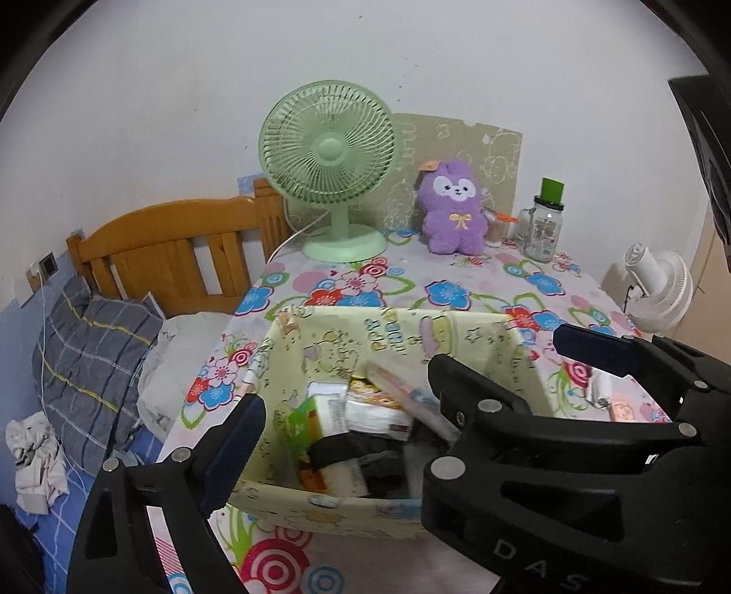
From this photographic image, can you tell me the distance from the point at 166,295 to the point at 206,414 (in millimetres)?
705

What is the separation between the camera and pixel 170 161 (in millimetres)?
514

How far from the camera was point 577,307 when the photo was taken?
1.302 feet

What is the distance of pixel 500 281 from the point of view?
0.459 meters

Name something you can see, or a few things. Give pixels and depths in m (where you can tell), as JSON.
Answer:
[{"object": "white fan", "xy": [658, 288]}, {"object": "green desk fan", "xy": [328, 155], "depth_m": 0.353}, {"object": "purple plush toy", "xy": [452, 205], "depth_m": 0.505}, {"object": "green lid", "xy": [552, 191], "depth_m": 0.447}, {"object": "plaid pillow", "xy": [91, 361]}, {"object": "wooden headboard", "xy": [174, 242], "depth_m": 0.631}]

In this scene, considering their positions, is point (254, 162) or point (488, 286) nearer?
point (488, 286)

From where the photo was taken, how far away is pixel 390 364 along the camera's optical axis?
0.802 feet

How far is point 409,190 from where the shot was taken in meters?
0.600

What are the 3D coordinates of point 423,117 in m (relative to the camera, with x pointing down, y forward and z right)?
(-0.443, 0.493, 0.121)

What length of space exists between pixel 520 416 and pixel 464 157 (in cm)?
64.9

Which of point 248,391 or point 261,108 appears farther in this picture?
point 261,108

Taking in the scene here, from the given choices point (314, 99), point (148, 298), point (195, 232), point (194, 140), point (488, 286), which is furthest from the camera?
point (148, 298)

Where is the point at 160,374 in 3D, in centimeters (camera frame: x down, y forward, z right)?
(9.7, 38.9, -36.4)

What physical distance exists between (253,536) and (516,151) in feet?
2.656

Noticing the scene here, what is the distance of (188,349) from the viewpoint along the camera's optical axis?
1.446 ft

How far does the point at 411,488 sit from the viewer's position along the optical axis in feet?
0.562

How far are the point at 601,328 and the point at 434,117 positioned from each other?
0.539 metres

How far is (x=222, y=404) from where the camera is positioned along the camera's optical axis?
10.12 inches
